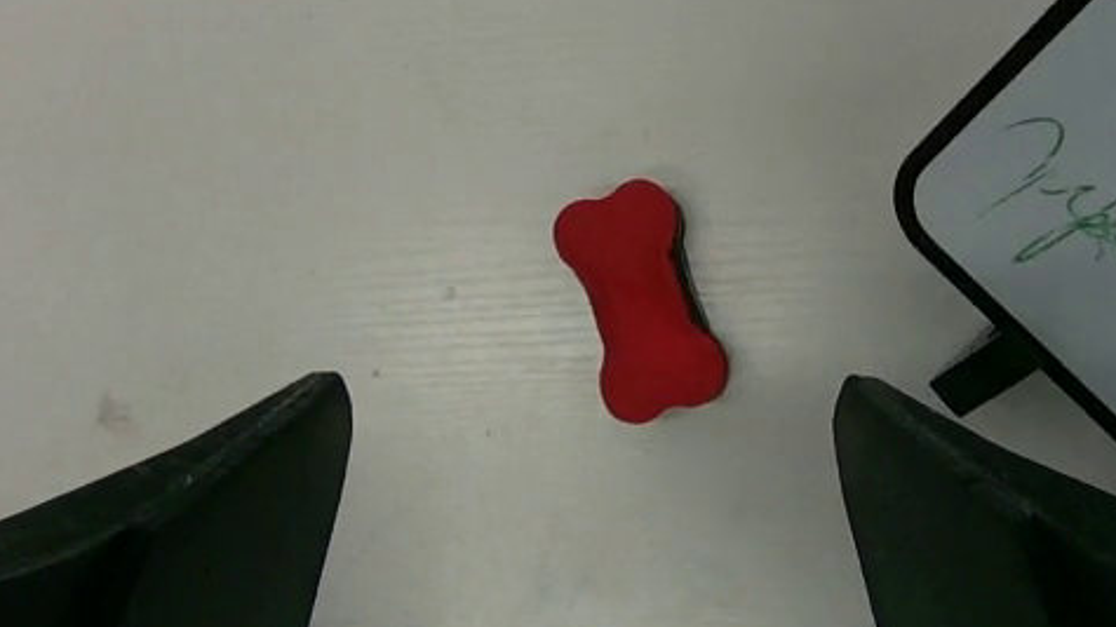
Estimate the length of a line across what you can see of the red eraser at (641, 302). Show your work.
Physical size ~ 6.6 cm
Edge pixels: (608, 195), (673, 406)
Apparent size = sqrt((673 - 608)**2 + (406 - 195)**2) = 221 px
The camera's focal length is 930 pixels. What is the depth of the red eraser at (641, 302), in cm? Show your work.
Depth = focal length * physical size / apparent size = 930 * 6.6 / 221 = 27.8 cm
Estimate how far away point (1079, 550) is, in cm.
7.5
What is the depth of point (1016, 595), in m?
0.084
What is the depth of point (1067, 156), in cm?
21.8
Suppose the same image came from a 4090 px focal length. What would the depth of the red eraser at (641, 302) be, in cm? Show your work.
Depth = focal length * physical size / apparent size = 4090 * 6.6 / 221 = 122.1 cm
